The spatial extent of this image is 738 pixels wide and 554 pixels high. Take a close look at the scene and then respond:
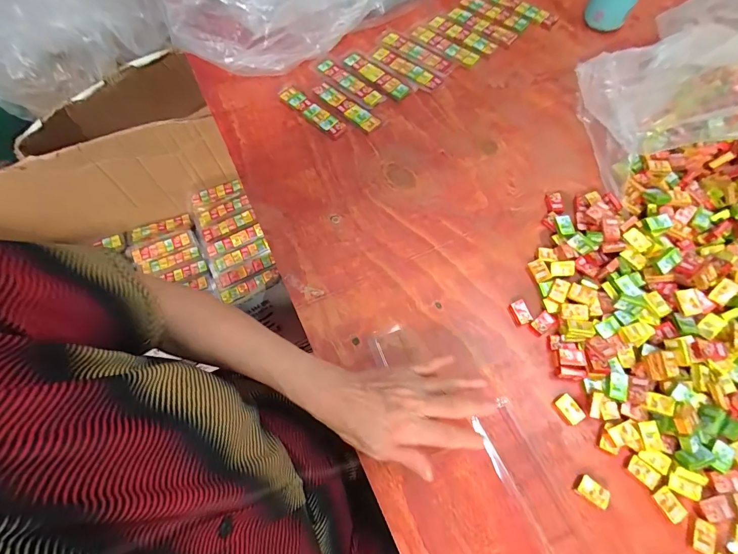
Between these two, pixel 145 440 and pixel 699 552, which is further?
pixel 699 552

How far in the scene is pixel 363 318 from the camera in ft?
1.36

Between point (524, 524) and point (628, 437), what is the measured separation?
12.7 cm

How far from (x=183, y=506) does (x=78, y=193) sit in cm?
71.9

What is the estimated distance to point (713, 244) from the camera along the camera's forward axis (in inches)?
15.99

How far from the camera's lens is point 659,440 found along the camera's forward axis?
33.9 cm

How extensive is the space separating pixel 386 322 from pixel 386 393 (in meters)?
0.10

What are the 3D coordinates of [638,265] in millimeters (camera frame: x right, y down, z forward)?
(300, -13, 409)

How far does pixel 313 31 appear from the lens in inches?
23.29

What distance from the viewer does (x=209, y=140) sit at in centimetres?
68.7

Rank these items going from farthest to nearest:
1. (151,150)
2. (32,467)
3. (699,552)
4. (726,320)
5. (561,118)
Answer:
1. (151,150)
2. (561,118)
3. (726,320)
4. (699,552)
5. (32,467)

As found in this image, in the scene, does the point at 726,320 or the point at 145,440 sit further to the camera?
the point at 726,320

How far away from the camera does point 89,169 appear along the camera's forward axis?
66.7cm

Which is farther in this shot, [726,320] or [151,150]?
[151,150]

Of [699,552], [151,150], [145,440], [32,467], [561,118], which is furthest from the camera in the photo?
[151,150]

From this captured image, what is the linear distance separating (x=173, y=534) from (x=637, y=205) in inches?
21.44

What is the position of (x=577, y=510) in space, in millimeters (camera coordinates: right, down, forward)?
(190, 213, 334)

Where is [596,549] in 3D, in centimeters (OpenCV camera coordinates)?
(19.9, 23.8, 32.0)

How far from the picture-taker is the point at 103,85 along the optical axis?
35.42 inches

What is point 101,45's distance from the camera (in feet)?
4.14

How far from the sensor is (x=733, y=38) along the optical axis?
410 mm

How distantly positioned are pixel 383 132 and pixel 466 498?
1.471 feet

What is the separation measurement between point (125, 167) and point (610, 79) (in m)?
0.78
